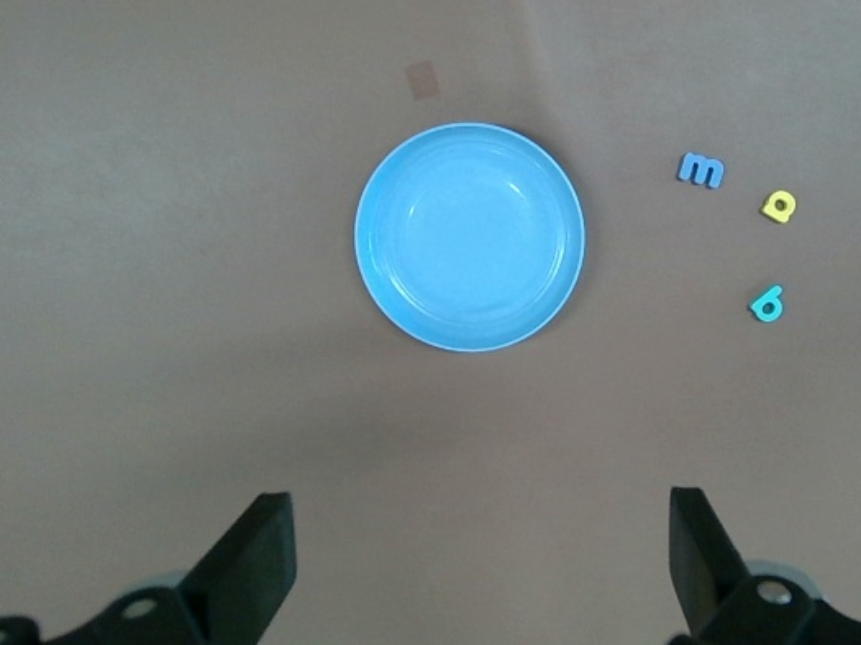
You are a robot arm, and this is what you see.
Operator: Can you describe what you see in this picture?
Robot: A round blue plate sits on a brownish-grey surface with three small colourful letter shapes to its right, and two dark gripper fingers show at the bottom.
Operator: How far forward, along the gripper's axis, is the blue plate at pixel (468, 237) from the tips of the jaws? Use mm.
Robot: 409 mm
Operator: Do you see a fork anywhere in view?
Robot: No, there's no fork.
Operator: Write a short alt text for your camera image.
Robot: A blue plate and three small letter shapes on a plain surface, seen from above a gripper.
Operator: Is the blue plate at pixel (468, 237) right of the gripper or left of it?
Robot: left
